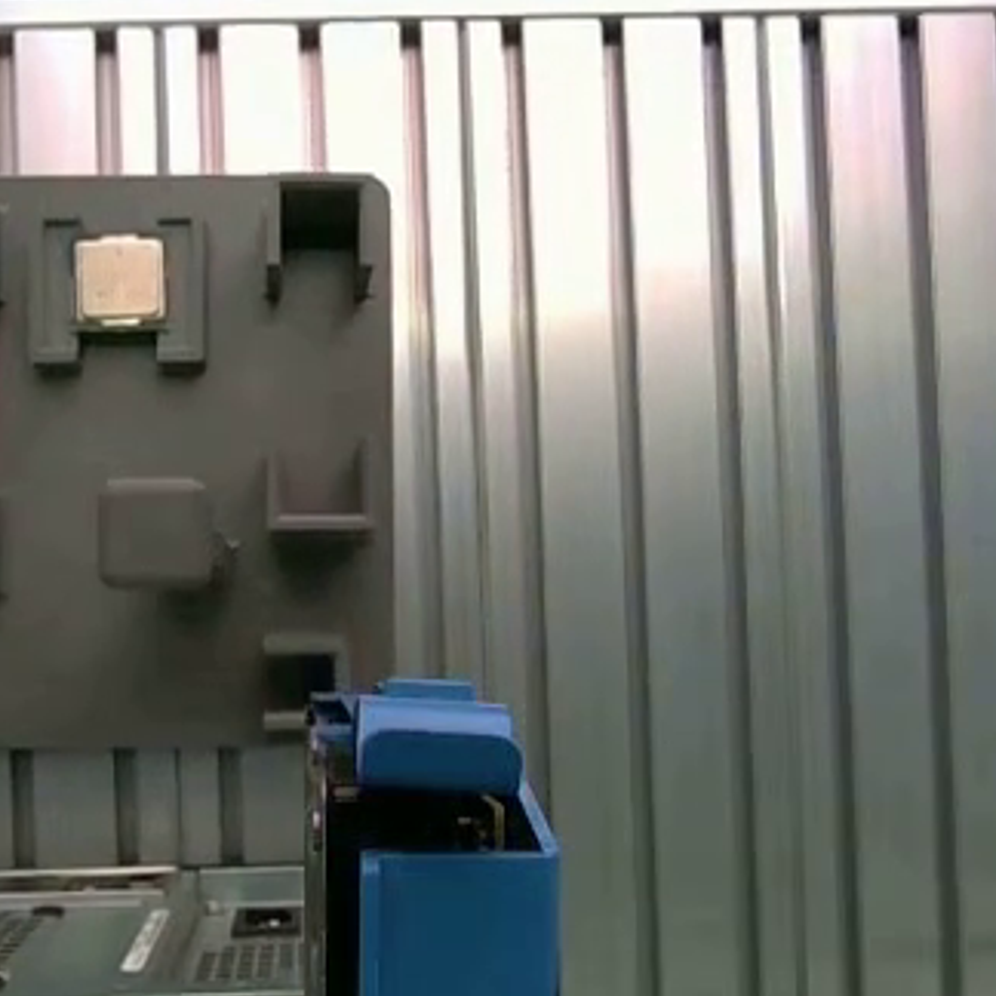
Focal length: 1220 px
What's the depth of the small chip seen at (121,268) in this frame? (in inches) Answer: Around 17.6 inches
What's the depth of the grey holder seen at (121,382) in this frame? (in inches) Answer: Around 18.0 inches
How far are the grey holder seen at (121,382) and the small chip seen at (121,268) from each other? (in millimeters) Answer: Around 41 millimeters
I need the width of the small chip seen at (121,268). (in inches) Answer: Around 1.3 inches
